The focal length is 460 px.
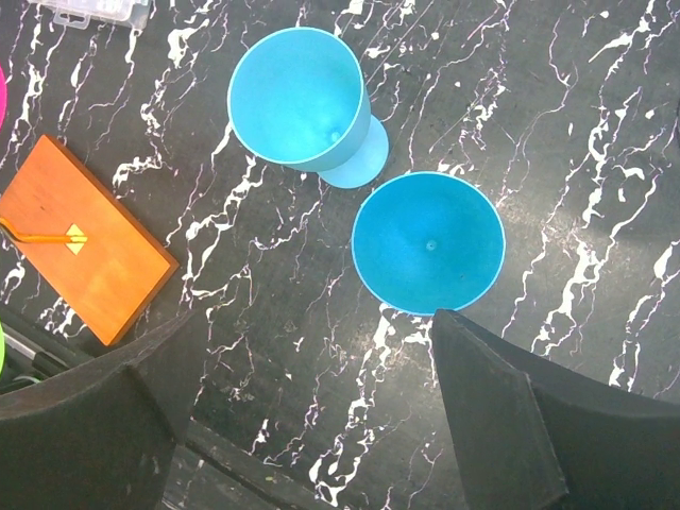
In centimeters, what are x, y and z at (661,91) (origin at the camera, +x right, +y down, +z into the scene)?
(26.0, -13.2, 37.9)

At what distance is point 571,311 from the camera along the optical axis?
39.9cm

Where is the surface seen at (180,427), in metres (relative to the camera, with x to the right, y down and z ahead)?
(-0.043, 0.046, 0.121)

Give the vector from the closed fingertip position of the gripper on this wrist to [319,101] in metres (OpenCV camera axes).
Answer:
(-0.003, -0.134, 0.198)

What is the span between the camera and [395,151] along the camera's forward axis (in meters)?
0.427

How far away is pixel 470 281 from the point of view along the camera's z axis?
11.22 inches

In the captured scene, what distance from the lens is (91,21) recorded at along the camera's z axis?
19.42 inches

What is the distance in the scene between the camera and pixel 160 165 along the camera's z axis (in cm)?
48.0

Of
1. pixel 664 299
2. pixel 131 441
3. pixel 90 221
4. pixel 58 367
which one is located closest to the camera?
pixel 131 441

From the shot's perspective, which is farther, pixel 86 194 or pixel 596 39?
pixel 86 194

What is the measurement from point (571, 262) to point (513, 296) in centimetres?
5.5

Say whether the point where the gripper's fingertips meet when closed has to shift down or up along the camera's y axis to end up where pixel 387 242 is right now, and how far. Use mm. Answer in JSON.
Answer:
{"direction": "up", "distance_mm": 28}

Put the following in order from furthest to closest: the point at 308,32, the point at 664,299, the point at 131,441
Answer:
1. the point at 664,299
2. the point at 308,32
3. the point at 131,441

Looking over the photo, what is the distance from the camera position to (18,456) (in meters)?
0.056

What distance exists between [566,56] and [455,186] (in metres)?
0.218

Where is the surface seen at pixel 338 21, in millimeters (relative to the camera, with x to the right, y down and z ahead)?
(-2, -219, 434)

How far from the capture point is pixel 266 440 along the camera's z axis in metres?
0.466

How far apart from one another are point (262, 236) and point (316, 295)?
0.261 feet

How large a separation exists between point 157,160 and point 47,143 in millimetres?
127

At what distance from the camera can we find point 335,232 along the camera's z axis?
1.449 ft

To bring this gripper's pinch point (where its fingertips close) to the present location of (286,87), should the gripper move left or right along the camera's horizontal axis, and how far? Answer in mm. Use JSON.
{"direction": "left", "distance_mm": 25}

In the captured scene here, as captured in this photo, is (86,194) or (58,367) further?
(58,367)

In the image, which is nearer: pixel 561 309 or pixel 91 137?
pixel 561 309

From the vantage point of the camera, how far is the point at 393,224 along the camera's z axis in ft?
1.078

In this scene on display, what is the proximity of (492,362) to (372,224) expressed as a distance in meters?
0.203

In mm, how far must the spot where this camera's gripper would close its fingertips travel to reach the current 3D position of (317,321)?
304

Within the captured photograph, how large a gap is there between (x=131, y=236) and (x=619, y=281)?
1.502 feet
